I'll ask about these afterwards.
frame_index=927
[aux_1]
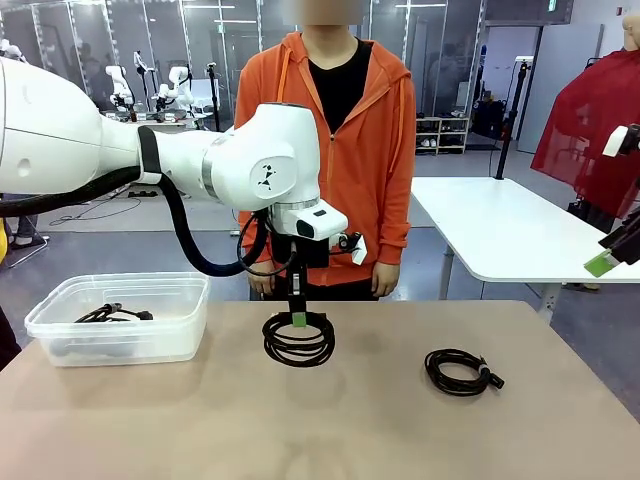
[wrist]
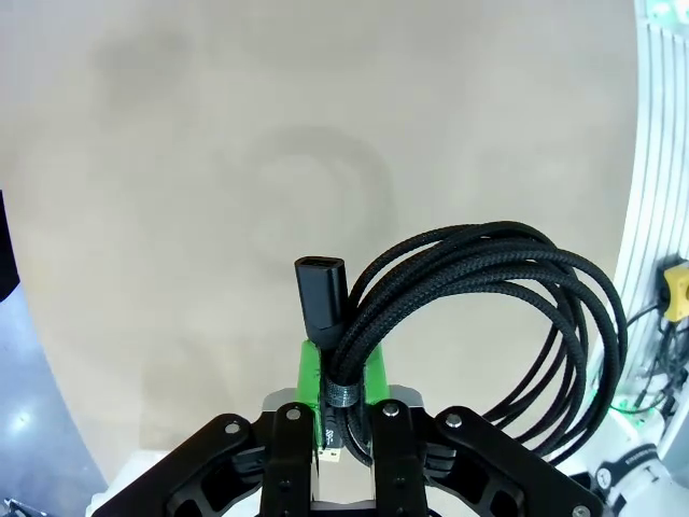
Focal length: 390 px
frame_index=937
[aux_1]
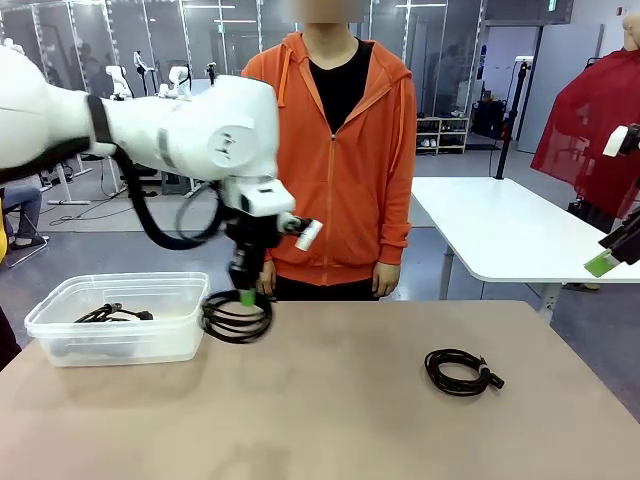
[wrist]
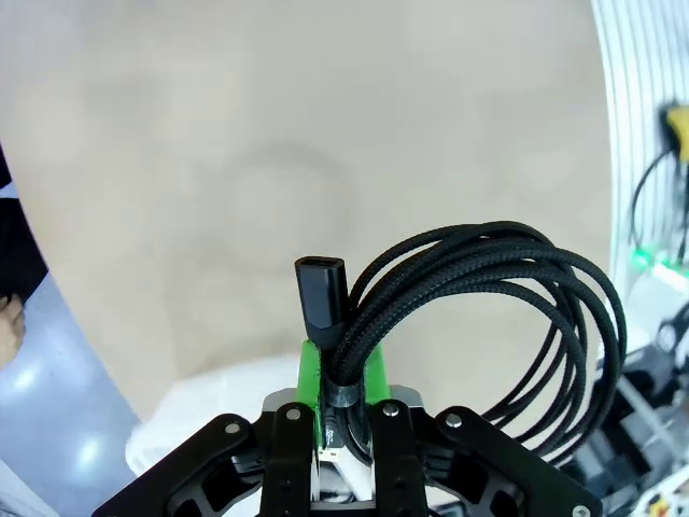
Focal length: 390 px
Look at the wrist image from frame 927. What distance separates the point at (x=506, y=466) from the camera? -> 8.2 cm.
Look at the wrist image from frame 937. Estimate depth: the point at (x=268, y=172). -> 31.4 cm.
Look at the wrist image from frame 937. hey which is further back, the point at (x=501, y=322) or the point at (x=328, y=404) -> The point at (x=501, y=322).
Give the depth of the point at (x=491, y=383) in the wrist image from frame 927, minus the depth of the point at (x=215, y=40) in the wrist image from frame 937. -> 9.4 cm.
